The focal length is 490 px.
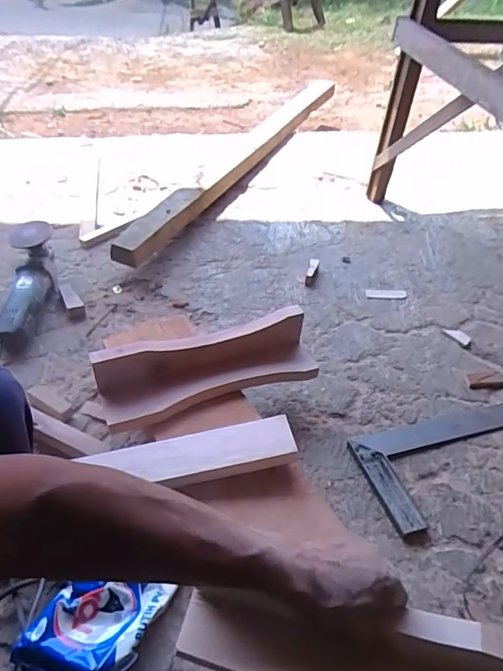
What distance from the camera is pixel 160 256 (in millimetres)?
1103

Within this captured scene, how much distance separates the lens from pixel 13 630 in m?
0.529

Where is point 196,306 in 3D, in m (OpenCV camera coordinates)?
(-0.115, -0.057, 0.986)

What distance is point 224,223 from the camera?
47.82 inches

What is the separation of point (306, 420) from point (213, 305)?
1.083 feet

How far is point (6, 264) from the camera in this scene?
1.069 m

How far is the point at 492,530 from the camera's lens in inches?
26.13

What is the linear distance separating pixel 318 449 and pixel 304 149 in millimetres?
1063

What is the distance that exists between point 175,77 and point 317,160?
4.658ft

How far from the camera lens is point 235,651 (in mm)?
442

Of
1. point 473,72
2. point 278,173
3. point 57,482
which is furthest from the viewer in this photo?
point 278,173

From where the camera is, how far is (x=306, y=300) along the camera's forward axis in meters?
1.009

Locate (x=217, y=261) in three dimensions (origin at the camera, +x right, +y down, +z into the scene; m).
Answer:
(-0.080, -0.163, 1.101)

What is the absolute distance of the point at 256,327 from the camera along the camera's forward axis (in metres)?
0.748

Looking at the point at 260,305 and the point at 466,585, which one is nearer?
the point at 466,585

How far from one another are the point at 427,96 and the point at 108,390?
2.143 meters

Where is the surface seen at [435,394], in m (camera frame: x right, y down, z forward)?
(0.303, 0.101, 0.839)

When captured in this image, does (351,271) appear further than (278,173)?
No

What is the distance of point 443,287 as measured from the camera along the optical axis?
105.9cm

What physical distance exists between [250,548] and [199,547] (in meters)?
0.043

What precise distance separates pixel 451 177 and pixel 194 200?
958 millimetres

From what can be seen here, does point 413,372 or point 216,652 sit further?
point 413,372

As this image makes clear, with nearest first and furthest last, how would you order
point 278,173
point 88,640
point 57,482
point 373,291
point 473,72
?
point 57,482
point 88,640
point 473,72
point 373,291
point 278,173
